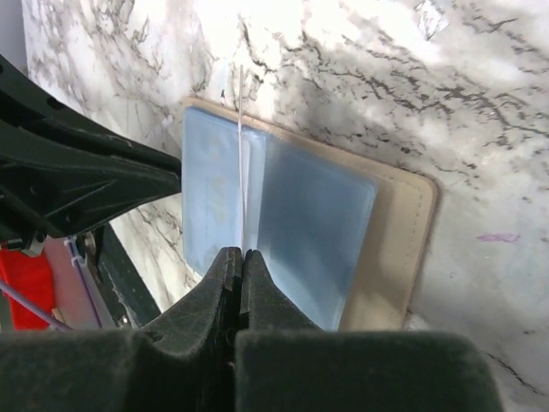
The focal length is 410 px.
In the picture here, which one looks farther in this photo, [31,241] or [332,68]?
[31,241]

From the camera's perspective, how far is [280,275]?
0.613 ft

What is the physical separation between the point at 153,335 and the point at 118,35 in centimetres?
29.1

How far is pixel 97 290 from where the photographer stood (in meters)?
0.50

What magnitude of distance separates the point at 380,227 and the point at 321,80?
0.06 m

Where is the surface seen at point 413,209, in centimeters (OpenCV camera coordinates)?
(4.5, 0.1, 13.4)

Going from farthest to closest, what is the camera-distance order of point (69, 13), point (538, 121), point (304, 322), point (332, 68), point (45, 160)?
point (69, 13) > point (45, 160) > point (332, 68) > point (538, 121) > point (304, 322)

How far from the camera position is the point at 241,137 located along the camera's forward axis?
7.48 inches

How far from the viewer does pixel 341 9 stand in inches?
5.61

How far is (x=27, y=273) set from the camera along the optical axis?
765mm

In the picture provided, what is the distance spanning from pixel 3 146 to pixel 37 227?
0.202 ft

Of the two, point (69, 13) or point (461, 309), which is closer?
point (461, 309)

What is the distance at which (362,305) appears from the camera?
0.16 meters

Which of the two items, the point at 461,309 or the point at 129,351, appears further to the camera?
the point at 461,309

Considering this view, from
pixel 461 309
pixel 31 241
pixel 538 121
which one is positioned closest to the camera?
pixel 538 121

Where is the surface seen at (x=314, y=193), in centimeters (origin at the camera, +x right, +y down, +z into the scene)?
(1.6, -0.5, 16.5)

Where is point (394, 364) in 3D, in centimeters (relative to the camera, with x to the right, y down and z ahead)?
(0.9, 1.2, 3.2)

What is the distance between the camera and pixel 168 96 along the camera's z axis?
0.843 ft

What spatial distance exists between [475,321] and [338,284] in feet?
0.17

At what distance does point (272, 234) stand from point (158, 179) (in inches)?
3.37

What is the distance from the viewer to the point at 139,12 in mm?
267

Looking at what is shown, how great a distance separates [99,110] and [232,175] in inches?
9.31

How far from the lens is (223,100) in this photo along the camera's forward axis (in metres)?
0.21
